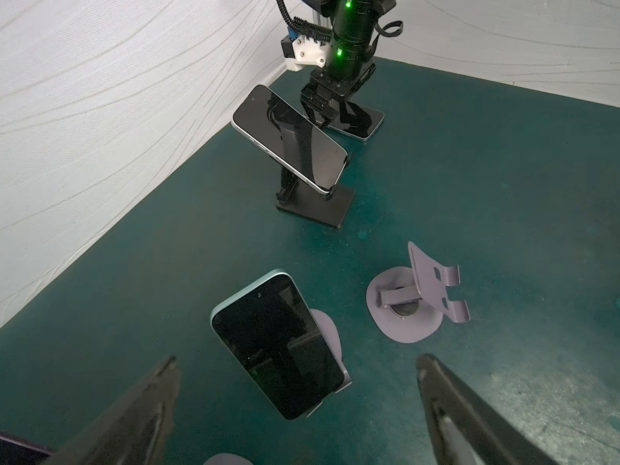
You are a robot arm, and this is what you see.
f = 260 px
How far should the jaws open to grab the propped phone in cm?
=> 7.0
